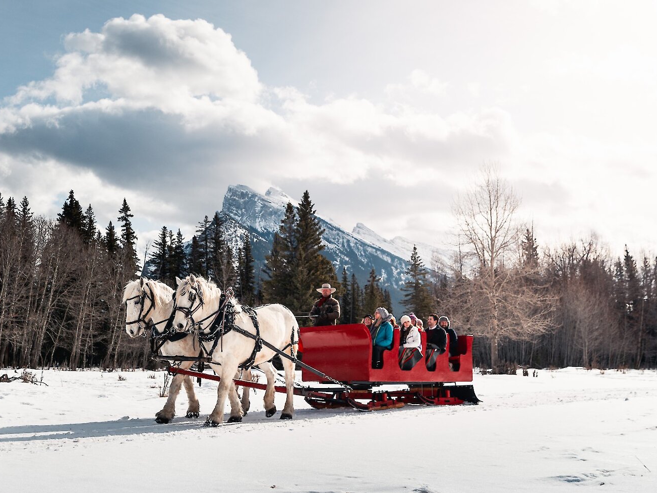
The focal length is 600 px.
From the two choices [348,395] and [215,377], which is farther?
[348,395]

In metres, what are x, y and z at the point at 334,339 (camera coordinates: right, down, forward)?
(0.10, 1.74, 11.30)

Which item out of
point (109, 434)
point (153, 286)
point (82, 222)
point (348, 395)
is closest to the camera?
point (109, 434)

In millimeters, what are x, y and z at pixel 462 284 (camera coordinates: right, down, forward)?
(7131, 2041, 33064)

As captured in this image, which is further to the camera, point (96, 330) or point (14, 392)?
point (96, 330)

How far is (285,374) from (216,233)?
5090 centimetres

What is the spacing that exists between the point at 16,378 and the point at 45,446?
1025cm

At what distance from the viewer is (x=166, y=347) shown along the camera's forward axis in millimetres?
8675

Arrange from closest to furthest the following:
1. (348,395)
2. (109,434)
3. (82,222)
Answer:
(109,434) → (348,395) → (82,222)

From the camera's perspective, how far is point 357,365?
10972mm

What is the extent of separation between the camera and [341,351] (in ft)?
36.9

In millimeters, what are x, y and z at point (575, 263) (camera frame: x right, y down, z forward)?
(24607, 1626, 62731)

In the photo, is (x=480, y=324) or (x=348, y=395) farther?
(x=480, y=324)

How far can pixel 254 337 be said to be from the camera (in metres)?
9.47

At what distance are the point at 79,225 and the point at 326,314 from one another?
155 ft

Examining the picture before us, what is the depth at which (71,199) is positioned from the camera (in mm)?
56161

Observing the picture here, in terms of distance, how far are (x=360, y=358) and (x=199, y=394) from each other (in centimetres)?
535

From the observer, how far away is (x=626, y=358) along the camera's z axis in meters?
60.3

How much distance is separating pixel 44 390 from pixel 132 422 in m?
5.03

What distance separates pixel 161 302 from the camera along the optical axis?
8.64 meters

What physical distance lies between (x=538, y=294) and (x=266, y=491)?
30916 mm

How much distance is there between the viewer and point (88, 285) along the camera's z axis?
3883 cm

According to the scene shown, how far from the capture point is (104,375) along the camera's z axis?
19.0 meters
